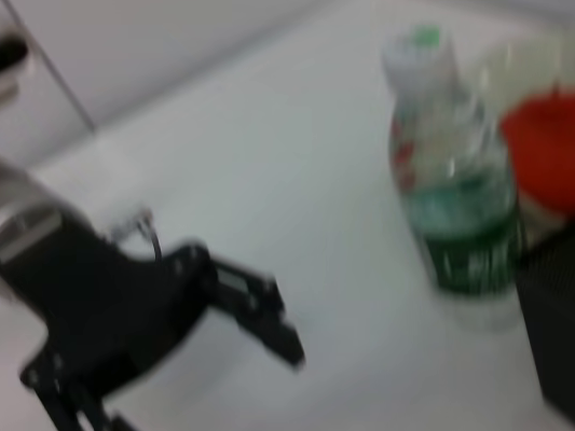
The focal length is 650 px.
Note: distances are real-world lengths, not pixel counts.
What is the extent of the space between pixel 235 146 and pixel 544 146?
0.983ft

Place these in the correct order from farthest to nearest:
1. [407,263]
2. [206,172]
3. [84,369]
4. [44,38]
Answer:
[44,38]
[206,172]
[407,263]
[84,369]

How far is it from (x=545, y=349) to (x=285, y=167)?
297 mm

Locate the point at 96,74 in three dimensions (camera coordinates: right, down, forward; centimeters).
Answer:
(-22.1, -16.4, 77.1)

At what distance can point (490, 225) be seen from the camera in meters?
0.33

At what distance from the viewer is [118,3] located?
2.438 ft

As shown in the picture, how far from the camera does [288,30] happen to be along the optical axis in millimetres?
739

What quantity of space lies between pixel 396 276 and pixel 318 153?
167mm

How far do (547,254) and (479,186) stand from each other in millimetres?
51

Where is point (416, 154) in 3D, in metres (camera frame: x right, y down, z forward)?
(0.063, -0.030, 0.315)

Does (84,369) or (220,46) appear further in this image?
(220,46)

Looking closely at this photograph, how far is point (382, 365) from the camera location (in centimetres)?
36.2

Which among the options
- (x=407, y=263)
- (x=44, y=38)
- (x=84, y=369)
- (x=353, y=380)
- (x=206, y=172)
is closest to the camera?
(x=84, y=369)

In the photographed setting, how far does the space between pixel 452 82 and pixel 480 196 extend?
0.06 metres

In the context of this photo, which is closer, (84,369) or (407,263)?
(84,369)

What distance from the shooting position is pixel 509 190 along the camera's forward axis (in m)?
0.33

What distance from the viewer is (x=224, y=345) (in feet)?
1.37

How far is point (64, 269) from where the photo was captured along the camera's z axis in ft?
0.96

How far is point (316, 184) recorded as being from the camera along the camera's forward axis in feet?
1.67

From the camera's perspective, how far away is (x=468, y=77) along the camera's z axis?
0.48 m

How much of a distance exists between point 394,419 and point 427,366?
0.114 feet

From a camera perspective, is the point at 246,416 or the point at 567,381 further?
the point at 246,416

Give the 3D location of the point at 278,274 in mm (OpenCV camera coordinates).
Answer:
(-6, 40, 447)
